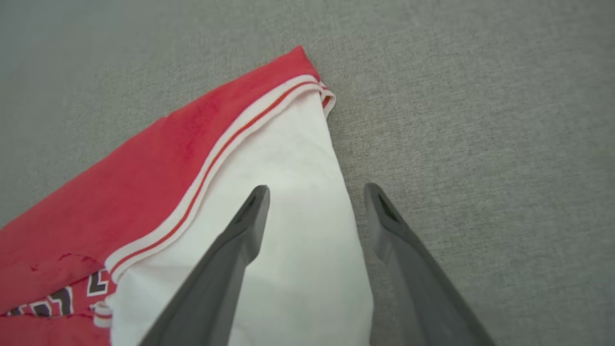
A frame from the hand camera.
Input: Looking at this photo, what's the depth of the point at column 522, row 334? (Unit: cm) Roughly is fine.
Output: Somewhere near 10 centimeters.
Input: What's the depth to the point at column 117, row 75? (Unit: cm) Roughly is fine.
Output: The depth is 21 centimeters.
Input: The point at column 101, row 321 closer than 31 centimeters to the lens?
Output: yep
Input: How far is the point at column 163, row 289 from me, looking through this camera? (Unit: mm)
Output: 132 millimeters, roughly.
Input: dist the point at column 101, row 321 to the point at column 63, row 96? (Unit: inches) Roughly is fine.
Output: Close to 8 inches.
